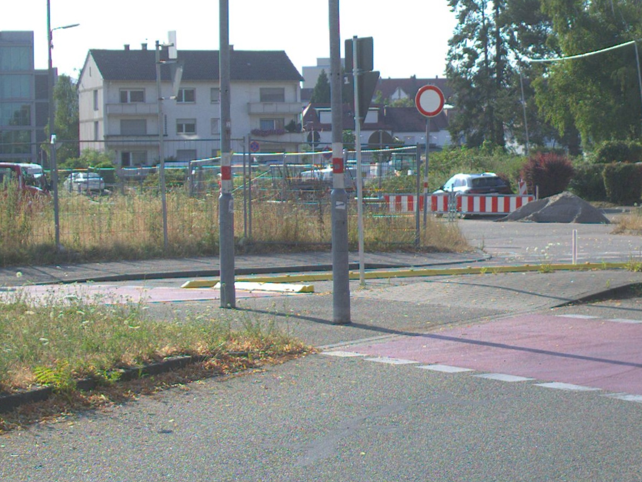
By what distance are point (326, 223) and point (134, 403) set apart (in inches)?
824

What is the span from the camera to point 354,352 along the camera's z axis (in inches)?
593

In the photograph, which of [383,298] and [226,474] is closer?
[226,474]

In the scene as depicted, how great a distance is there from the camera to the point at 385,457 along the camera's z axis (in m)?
9.71

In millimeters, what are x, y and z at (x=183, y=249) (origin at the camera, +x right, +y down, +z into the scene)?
(-2298, 144, 31109)

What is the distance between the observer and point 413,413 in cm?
1136

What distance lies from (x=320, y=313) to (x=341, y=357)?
170 inches

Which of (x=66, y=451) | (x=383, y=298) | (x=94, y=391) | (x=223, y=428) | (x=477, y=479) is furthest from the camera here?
(x=383, y=298)

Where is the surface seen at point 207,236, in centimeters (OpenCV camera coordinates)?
(-192, -8, 3162)

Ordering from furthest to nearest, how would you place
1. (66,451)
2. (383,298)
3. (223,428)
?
(383,298)
(223,428)
(66,451)

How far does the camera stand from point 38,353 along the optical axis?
1278cm

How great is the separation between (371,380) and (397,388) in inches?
21.3

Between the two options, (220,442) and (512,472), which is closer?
(512,472)

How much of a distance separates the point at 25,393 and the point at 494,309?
330 inches

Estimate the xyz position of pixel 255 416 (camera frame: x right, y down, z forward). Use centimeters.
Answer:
(-39, 106, 1131)

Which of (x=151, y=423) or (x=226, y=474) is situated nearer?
(x=226, y=474)

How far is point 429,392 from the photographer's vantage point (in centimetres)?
1246

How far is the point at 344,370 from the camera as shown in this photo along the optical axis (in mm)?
13764

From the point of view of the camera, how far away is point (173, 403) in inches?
473

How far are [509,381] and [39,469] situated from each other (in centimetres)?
441

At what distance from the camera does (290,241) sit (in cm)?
3219

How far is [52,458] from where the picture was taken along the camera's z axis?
9.79m

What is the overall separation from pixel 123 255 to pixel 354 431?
20.1 m
